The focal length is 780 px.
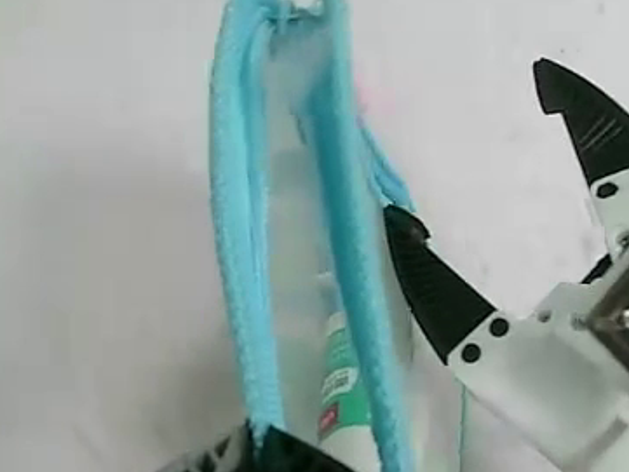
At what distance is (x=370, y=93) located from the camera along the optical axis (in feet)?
1.127

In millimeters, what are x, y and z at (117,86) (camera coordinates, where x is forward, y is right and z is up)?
(355, -88, 67)

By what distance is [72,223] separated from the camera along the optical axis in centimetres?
34.2

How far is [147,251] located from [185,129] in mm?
56

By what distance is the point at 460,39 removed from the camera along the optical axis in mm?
342

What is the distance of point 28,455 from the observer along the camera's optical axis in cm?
32.1

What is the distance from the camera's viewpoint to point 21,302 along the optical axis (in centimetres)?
33.7

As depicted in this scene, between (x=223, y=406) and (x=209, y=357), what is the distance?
0.069 feet

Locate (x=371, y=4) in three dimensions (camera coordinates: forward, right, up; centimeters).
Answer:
(35.1, 2.5, 10.1)

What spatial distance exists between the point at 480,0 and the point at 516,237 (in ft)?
0.344

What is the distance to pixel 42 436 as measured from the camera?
32.3 cm

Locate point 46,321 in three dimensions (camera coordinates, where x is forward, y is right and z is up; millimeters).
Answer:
(334, -115, -37)

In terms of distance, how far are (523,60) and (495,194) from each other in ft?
0.199

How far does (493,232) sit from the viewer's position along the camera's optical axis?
0.321 m

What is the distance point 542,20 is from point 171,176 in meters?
0.171

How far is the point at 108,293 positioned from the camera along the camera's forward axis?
1.092 ft

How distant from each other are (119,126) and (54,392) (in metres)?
0.119

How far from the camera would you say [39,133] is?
0.354 meters
